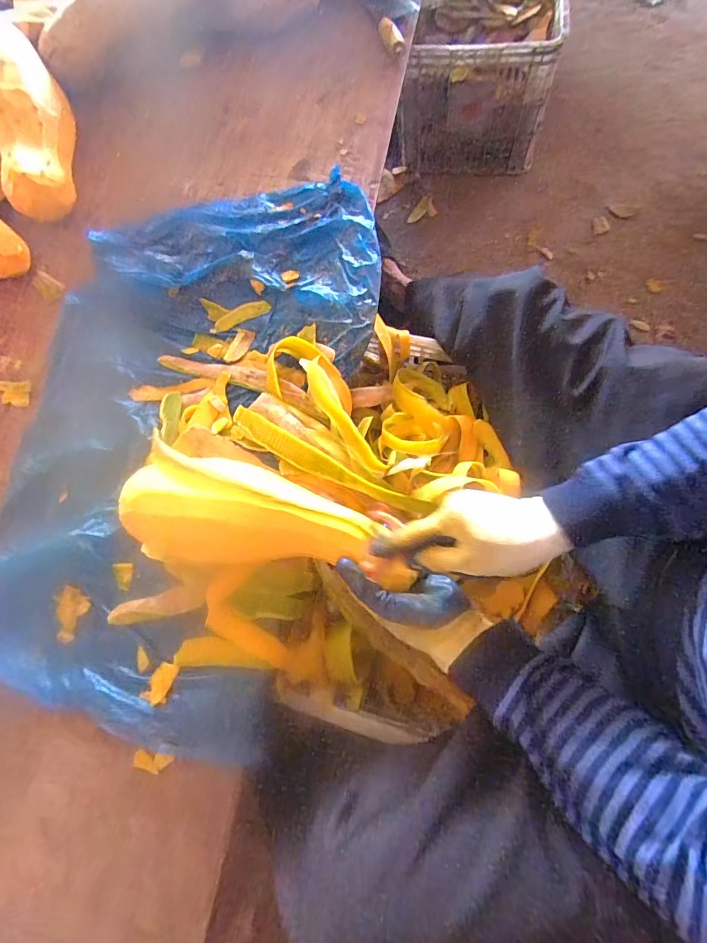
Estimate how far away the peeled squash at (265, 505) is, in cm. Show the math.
Opposite edges: (119, 495), (414, 573)
Actual size ≈ 30.2 cm
Size in pixels = √((414 − 119)² + (573 − 495)²) = 305 px
Focal length ≈ 440 px
Depth = focal length × actual size / size in pixels = 440 × 30.2 / 305 = 43.6 cm
